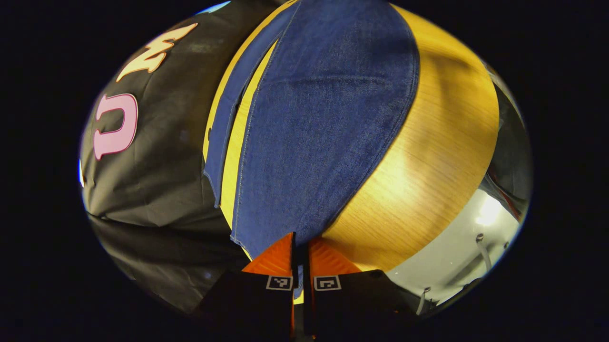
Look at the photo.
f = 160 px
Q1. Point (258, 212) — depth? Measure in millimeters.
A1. It's roughly 187 millimeters from the lens.

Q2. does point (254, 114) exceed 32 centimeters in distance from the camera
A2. no

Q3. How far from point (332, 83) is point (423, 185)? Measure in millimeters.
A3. approx 107 millimeters

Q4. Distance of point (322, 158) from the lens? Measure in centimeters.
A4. I'd say 11.4 centimeters.

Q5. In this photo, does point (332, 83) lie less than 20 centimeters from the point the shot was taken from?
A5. yes

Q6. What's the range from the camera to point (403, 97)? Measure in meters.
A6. It's 0.066 meters away.

